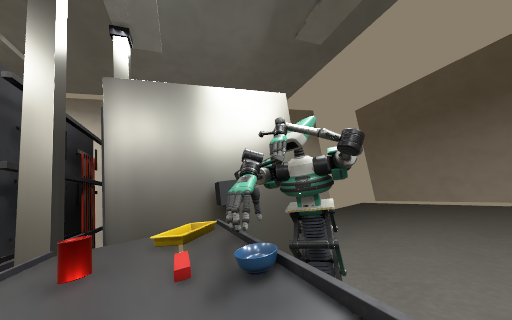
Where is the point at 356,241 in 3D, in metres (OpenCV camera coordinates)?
(1.622, 1.316, 2.983)

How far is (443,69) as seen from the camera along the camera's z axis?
4.849 metres

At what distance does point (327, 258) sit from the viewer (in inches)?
42.47

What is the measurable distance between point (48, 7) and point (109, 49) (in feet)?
5.463

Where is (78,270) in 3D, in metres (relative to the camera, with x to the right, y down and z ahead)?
(-0.611, 0.380, 0.636)

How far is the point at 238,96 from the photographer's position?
2271 mm

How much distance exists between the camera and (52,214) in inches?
48.63

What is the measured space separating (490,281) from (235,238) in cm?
234.9

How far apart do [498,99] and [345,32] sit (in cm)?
399.4

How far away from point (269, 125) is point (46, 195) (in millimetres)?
2050

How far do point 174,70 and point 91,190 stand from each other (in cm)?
245.8

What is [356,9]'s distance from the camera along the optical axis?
276.5 centimetres

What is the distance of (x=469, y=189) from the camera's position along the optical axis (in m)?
4.564

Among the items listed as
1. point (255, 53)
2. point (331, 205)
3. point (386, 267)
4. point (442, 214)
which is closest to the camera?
point (331, 205)

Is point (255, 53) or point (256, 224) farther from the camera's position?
point (255, 53)

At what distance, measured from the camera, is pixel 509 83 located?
3.923 meters

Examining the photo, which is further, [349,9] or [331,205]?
[349,9]

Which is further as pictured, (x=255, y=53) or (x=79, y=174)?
(x=255, y=53)

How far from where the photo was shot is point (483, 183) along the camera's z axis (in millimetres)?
4350

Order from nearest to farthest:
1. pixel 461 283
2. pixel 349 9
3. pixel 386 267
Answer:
pixel 461 283 < pixel 386 267 < pixel 349 9

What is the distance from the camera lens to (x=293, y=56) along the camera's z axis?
3.606 meters

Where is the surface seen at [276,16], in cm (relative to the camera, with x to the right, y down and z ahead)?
(29.9, -209.4, 269.8)

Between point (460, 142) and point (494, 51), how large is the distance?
2038mm
